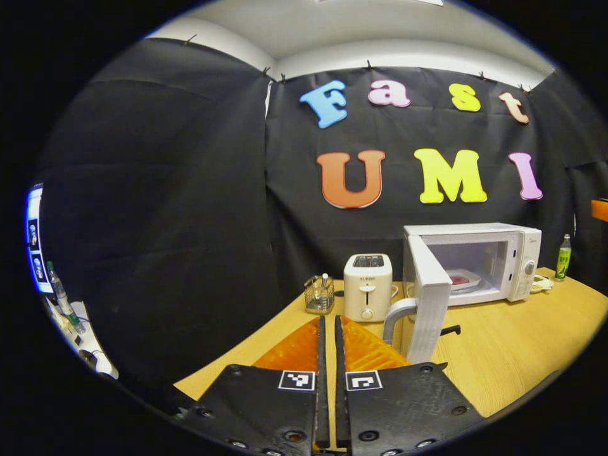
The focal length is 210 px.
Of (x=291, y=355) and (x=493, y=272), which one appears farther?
(x=493, y=272)

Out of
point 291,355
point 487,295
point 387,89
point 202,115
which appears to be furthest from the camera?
point 387,89

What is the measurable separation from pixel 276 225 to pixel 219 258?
1.065 feet

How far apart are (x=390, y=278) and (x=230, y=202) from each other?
2.157 feet

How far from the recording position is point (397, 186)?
2.595 feet

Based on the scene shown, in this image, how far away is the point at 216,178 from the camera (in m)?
0.724

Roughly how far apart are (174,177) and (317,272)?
760mm

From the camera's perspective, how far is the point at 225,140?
737mm

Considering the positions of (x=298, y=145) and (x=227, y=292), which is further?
(x=298, y=145)

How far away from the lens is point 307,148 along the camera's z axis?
2.959 feet

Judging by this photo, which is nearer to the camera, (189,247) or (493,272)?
(493,272)

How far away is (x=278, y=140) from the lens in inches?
35.99

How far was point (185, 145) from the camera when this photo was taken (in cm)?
60.6

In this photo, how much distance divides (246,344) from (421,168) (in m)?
0.964

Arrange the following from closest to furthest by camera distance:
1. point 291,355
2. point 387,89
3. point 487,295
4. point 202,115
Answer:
point 291,355 < point 487,295 < point 202,115 < point 387,89

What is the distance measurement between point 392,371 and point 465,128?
1.153 metres

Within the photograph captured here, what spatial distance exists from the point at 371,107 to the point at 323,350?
3.623ft

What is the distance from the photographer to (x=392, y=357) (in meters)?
0.077

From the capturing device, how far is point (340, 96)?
0.855 m

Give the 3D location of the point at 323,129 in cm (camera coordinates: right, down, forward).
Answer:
(8.1, -55.2, 88.9)

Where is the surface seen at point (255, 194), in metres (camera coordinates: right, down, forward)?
(-0.218, -0.169, 0.870)

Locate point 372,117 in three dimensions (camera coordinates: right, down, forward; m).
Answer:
(0.314, -0.625, 0.818)

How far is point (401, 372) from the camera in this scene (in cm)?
5.8
